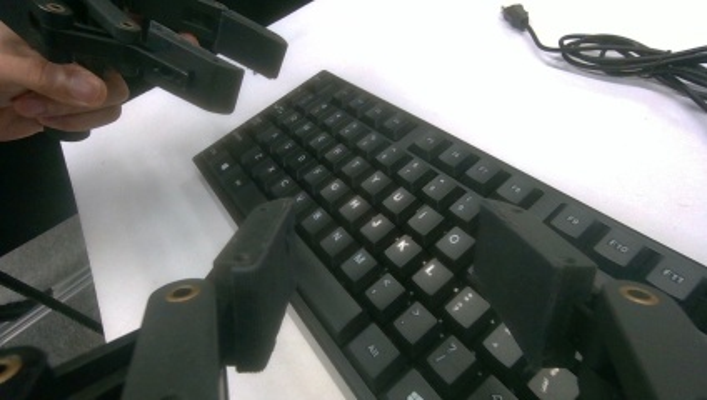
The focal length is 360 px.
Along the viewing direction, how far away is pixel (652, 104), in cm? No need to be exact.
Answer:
22 cm.
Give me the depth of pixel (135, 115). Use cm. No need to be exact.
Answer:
About 37 cm.
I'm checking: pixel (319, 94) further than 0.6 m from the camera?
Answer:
No.
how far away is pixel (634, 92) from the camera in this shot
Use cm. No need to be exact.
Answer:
22 cm or so.
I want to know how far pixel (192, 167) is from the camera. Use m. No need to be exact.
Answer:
Depth: 0.29 m.
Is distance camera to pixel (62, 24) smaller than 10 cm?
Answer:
No.
